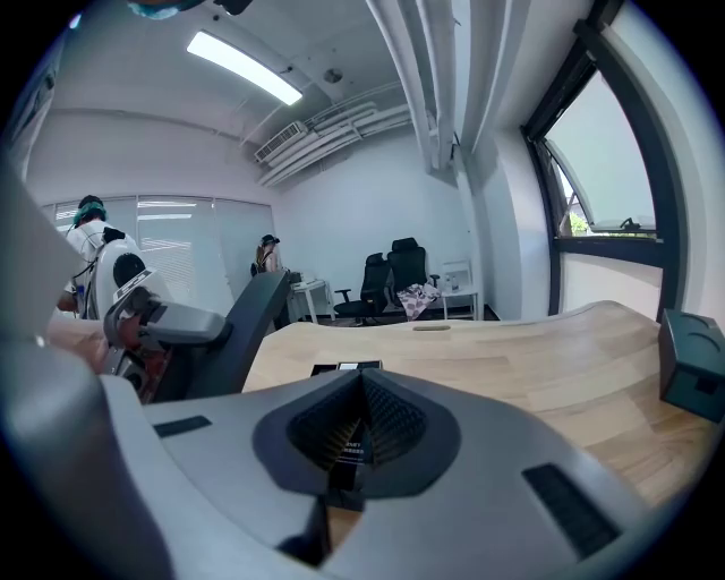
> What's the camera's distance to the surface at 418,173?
About 2054 millimetres
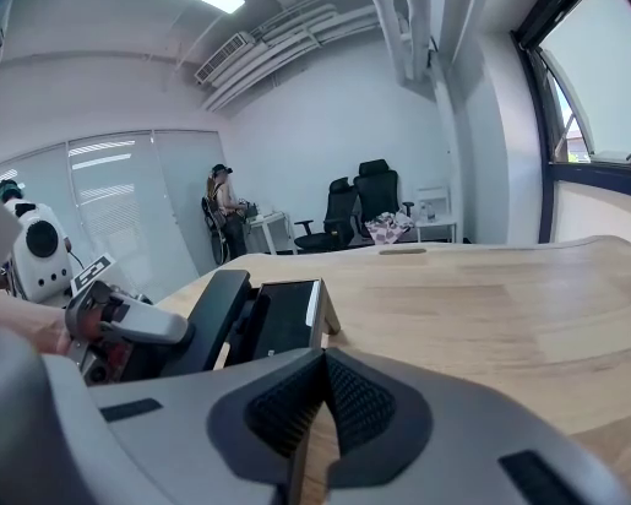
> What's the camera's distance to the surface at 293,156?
About 2430 millimetres
